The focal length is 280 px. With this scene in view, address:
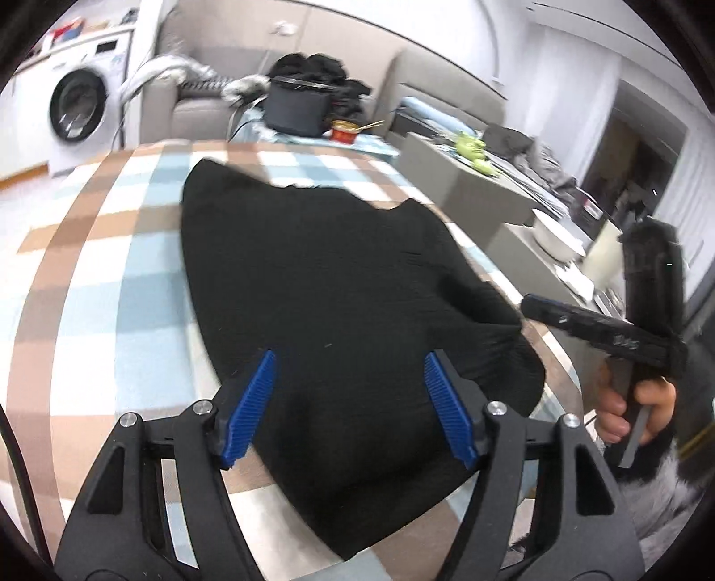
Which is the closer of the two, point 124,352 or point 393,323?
point 124,352

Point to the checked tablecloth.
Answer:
[103,286]

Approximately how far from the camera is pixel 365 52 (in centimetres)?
181.1

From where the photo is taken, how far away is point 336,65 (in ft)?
4.892

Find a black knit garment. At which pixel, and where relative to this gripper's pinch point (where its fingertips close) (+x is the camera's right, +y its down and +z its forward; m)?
[331, 286], offset (-0.013, -0.031, 0.107)

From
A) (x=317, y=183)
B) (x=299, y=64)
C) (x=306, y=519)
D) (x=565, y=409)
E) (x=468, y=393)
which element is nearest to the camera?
(x=468, y=393)

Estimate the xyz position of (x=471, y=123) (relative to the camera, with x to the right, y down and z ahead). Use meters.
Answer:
(1.498, -1.919, 2.678)

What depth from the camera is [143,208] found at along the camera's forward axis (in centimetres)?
25.5

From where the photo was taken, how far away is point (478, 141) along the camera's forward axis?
846mm

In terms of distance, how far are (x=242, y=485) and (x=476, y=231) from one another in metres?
0.935

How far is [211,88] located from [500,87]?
3.530 m

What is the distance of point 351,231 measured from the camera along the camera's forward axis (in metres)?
0.306

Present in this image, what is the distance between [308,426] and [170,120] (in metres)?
1.554

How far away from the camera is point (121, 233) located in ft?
0.718

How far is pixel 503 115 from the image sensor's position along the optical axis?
2848mm

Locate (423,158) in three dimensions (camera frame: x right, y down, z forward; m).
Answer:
(0.261, -0.425, 0.854)

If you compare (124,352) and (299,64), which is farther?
(299,64)

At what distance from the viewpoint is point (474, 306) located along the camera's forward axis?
0.258m

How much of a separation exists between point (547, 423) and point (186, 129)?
63.05 inches
